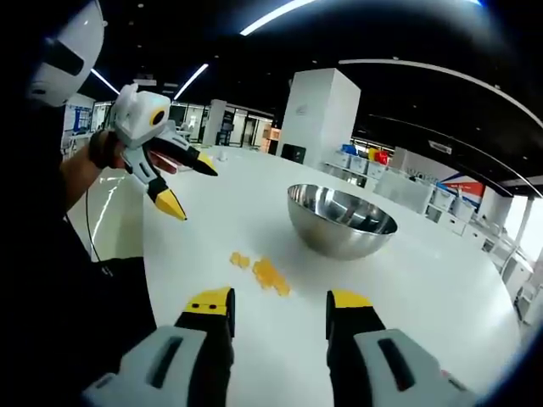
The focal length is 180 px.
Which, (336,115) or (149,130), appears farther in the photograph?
(336,115)

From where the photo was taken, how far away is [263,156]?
1.533 metres

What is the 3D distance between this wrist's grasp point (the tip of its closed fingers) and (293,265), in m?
0.138

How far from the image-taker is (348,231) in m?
0.206

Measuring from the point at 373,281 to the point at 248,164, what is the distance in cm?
86.7

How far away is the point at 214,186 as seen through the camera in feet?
1.700

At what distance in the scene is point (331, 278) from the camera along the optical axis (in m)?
0.245

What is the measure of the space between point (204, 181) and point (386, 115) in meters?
5.355

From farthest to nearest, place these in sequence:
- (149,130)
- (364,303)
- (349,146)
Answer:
1. (349,146)
2. (149,130)
3. (364,303)

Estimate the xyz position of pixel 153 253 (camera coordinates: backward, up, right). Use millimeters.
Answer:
(-199, -70, -177)

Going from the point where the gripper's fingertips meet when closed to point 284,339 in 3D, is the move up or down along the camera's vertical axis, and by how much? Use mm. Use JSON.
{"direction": "down", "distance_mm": 79}

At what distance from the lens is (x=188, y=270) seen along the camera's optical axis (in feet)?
0.643

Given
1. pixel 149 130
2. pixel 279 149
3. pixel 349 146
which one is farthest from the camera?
pixel 279 149

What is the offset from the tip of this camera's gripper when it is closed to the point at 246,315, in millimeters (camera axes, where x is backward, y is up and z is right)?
(-32, -62, -46)

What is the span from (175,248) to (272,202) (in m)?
0.312

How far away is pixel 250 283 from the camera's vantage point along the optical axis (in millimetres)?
207

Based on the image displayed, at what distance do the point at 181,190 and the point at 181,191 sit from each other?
1.0cm

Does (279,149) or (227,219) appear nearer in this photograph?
(227,219)

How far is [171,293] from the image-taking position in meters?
0.154

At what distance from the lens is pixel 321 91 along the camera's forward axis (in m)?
2.673

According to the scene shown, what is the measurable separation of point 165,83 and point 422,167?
11.023 meters

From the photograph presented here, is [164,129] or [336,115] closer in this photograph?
[164,129]

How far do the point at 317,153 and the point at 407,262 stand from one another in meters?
2.784

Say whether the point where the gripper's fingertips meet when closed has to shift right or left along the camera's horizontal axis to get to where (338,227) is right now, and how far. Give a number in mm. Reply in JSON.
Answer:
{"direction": "right", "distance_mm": 60}

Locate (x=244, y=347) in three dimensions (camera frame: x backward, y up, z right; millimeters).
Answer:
(-123, -132, -32)

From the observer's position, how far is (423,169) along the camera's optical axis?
6.109 metres

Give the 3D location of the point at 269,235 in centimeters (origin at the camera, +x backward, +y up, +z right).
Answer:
(-32.9, -5.8, -1.9)
